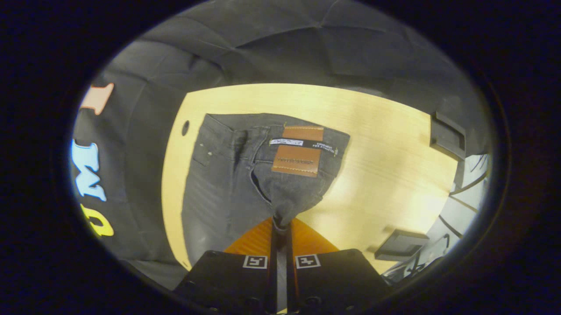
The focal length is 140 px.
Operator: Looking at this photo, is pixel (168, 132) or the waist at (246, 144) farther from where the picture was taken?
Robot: pixel (168, 132)
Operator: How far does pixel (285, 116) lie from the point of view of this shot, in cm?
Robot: about 18.8 cm
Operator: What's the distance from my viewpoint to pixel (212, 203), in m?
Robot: about 0.228 m
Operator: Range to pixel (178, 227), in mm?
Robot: about 316 mm
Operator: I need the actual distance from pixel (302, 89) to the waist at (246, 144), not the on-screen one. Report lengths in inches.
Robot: about 5.2 in
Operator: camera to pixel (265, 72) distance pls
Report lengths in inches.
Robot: about 22.0 in
